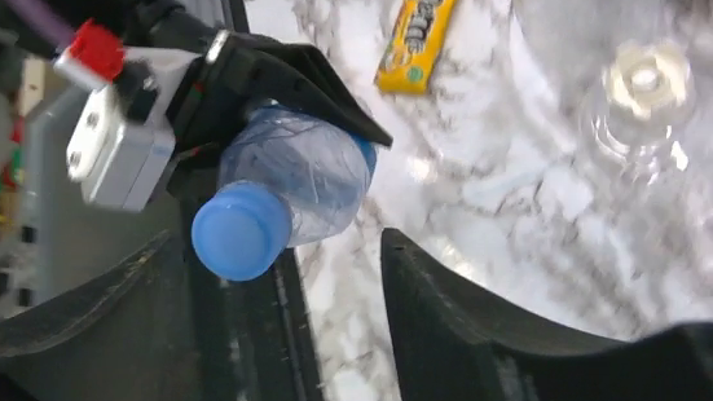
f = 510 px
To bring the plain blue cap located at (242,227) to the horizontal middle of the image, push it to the right.
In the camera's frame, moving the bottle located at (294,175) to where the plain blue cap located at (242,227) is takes 17 millimeters left, 18 millimeters down and 62 millimeters back.
